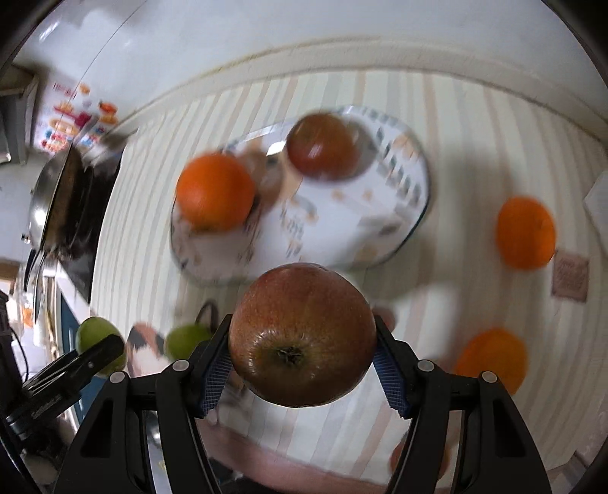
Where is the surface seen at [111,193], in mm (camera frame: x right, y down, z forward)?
(-470, -161, 419)

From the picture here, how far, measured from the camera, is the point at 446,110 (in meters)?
0.185

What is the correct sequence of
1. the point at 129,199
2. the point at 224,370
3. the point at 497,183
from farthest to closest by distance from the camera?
the point at 129,199, the point at 497,183, the point at 224,370

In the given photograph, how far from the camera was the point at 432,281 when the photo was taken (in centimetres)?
17.7

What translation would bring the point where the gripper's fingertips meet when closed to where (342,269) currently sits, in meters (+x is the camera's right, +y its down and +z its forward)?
(0.034, -0.027, 0.076)

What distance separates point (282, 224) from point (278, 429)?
0.217 m

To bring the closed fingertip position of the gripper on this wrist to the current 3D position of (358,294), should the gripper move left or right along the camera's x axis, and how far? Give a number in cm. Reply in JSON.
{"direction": "right", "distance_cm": 2.2}

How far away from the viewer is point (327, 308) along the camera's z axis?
8.2cm

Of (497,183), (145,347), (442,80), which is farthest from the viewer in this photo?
(145,347)

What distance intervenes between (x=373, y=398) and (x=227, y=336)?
6.20 inches

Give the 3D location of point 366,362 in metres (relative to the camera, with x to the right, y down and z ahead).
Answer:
(0.026, 0.041, 0.085)

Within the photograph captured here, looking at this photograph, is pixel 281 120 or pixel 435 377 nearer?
pixel 435 377

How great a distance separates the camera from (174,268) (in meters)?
0.282

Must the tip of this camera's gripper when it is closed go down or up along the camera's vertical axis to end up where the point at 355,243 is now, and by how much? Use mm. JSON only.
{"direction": "up", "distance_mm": 49}

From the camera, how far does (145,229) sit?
324 millimetres

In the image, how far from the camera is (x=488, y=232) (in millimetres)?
162

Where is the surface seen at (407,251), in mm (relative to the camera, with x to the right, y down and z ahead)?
(90, -6, 188)

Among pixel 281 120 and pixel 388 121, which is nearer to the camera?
pixel 388 121

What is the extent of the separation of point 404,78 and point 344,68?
0.083m

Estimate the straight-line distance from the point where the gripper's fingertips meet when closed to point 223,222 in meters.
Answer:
0.119

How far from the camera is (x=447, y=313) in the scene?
0.553ft

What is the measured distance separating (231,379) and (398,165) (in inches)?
10.83

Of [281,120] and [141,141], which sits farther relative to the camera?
[141,141]

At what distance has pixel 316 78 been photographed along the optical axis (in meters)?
0.249

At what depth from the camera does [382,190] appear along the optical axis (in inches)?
7.65

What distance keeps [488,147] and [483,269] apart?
0.130m

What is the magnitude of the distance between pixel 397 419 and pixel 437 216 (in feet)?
0.620
